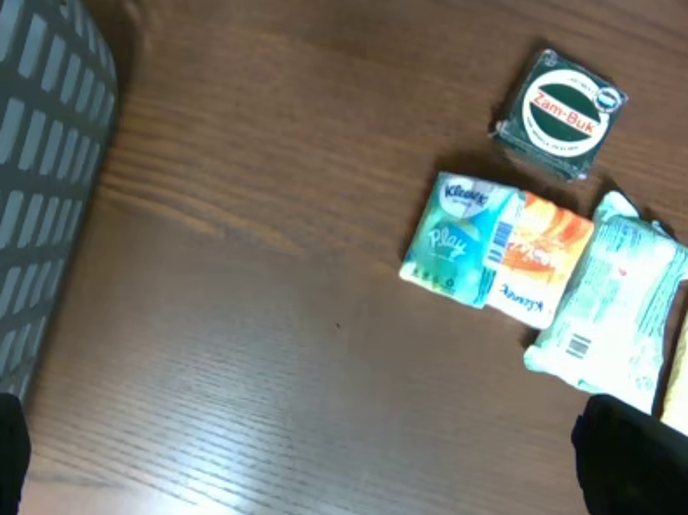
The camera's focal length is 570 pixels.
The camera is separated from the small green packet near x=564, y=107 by 360 millimeters.
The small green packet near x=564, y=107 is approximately 62 millimeters in width.
